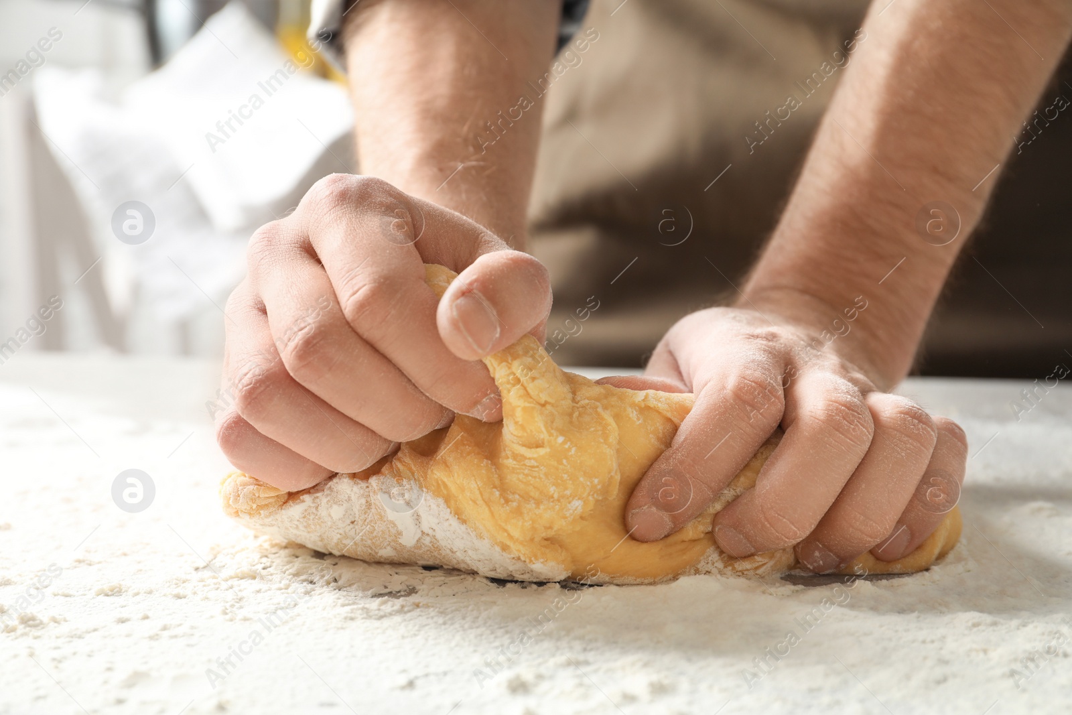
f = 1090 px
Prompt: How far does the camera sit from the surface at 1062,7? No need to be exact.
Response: 20 in

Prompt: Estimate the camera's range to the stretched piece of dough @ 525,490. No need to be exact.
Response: 15 in

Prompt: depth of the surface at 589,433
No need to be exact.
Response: 15 in

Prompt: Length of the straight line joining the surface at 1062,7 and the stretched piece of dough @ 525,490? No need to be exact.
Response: 14 in

